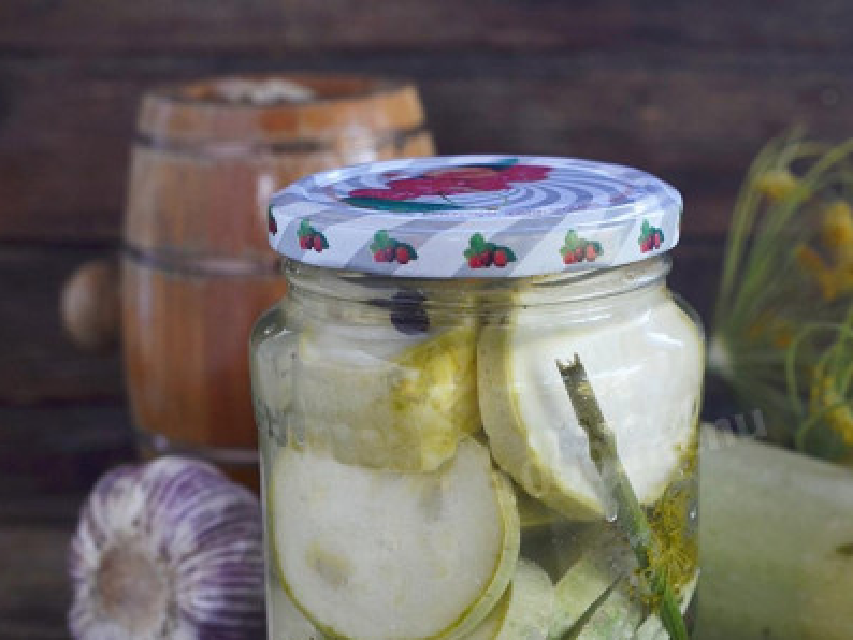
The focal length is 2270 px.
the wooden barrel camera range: 56.3 centimetres
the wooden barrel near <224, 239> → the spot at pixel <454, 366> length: 15.4 centimetres
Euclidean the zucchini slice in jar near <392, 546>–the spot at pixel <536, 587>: 2.9 centimetres
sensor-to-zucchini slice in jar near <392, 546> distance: 43.6 centimetres
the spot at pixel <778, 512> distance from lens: 52.9 centimetres
